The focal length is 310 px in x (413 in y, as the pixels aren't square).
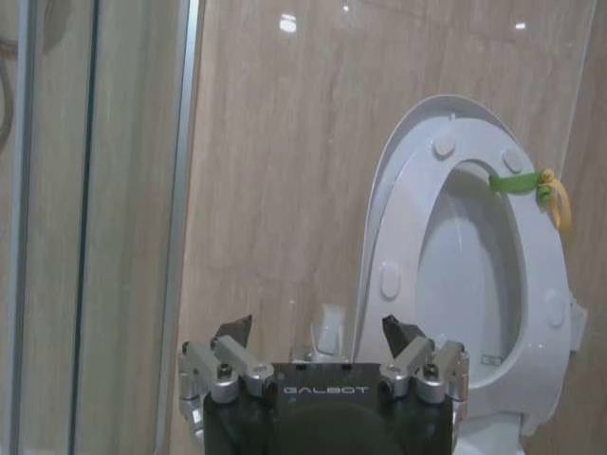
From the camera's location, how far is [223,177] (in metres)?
0.861

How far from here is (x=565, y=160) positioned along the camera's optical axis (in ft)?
3.062

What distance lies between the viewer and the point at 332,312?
30.49 inches

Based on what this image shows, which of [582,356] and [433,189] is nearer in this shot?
[433,189]

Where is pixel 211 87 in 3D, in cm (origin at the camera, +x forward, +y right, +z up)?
(84.1, -25.9, 29.5)

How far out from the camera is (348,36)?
2.784 ft

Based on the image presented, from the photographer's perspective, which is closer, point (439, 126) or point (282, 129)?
point (439, 126)

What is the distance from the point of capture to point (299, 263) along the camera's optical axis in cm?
89.1

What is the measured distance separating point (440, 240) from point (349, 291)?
33.9cm

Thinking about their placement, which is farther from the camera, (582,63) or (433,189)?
(582,63)

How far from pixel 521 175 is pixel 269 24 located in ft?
2.163

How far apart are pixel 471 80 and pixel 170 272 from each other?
0.919 m

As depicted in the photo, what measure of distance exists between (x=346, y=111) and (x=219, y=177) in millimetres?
384

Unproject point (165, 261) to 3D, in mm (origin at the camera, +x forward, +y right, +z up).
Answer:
(748, -341, -55)

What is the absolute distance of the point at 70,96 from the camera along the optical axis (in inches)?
27.20

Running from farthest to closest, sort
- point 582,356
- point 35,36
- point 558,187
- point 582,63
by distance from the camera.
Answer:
point 582,63 > point 582,356 > point 558,187 > point 35,36

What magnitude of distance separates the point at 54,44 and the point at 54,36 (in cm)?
1.5

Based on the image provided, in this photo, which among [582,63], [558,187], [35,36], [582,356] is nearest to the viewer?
[35,36]

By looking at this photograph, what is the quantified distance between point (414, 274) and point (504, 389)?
23.8 centimetres

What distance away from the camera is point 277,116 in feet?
2.820

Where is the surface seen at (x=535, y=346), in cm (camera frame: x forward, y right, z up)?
(53.5, 40.3, -15.2)

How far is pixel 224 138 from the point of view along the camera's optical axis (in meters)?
0.855

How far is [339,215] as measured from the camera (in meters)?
0.889
